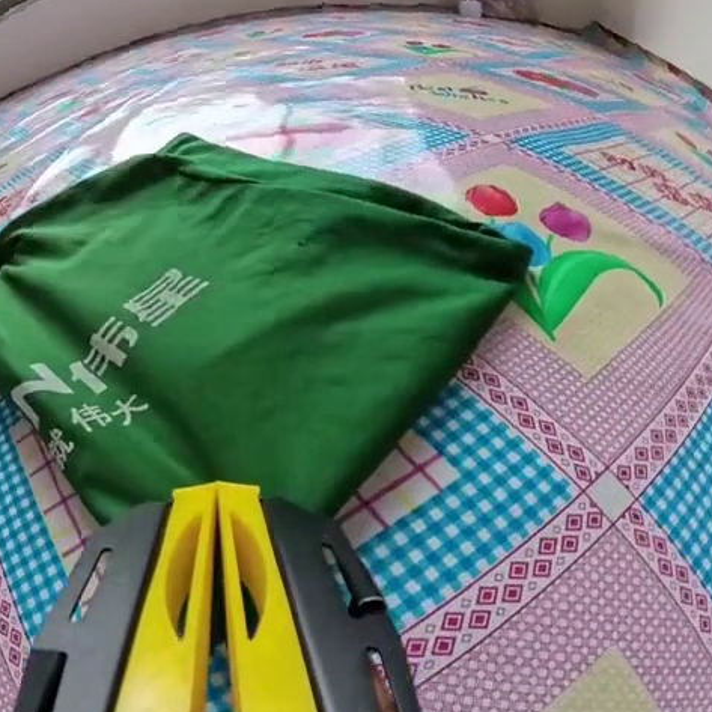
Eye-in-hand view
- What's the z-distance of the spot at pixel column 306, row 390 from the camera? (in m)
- around 0.227 m
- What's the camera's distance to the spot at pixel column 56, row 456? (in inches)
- around 8.1 in
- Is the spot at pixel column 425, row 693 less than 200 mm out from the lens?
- yes
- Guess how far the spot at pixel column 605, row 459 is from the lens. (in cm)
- around 21.6 cm
